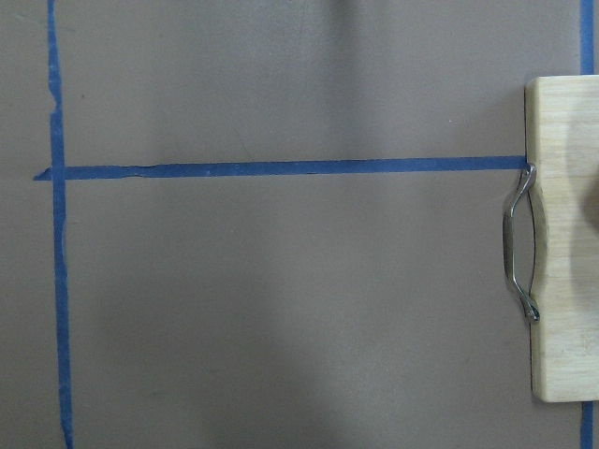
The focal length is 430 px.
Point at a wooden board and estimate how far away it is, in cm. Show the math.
Location: (562, 103)
Opposite edges: (562, 77), (562, 400)
Size in the image = 400 − 77 = 323 px
Real size ≈ 23.7 cm
Depth = focal length × real size ÷ size in the image = 430 × 23.7 ÷ 323 = 31.6 cm
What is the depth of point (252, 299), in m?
0.332
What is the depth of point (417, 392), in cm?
33.4
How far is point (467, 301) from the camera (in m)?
0.332
